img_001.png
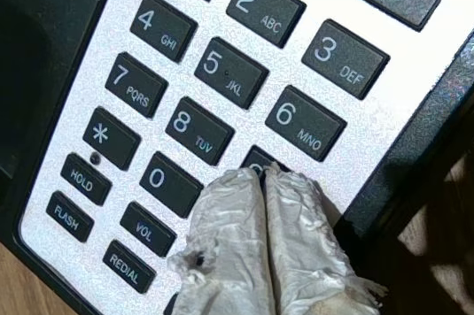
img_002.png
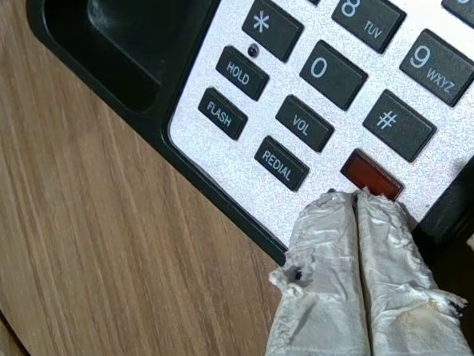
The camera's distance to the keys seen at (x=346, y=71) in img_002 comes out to 11 centimeters.
